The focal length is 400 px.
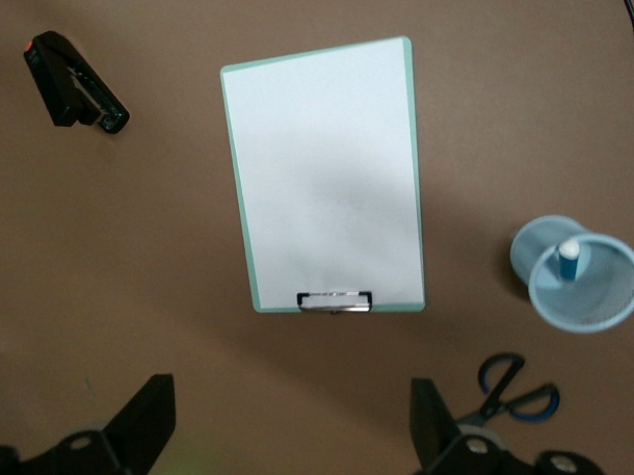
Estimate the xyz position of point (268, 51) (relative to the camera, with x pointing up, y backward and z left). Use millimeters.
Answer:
(215, -465, 56)

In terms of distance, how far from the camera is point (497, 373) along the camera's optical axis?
0.478 meters

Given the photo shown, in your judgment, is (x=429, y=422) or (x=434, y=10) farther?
(x=434, y=10)

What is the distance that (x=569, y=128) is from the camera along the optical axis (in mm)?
408

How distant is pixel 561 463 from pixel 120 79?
585 millimetres

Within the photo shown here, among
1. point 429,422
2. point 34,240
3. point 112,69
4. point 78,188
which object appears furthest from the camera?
point 34,240

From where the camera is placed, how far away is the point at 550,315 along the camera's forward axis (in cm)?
36.2

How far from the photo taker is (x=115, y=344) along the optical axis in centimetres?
61.2

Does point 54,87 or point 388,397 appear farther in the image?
point 388,397

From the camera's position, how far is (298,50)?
457 mm

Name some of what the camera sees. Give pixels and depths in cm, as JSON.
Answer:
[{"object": "blue marker", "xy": [569, 263], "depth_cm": 35.1}]

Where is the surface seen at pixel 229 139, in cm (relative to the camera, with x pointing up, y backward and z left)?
(12.1, -50.0, 10.9)

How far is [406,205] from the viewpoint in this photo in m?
0.462

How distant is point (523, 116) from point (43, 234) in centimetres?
66.2

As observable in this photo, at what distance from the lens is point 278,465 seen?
0.588 metres

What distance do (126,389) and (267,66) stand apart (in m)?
0.523

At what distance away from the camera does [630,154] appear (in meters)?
0.400

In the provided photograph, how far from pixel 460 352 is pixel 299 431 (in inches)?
10.00
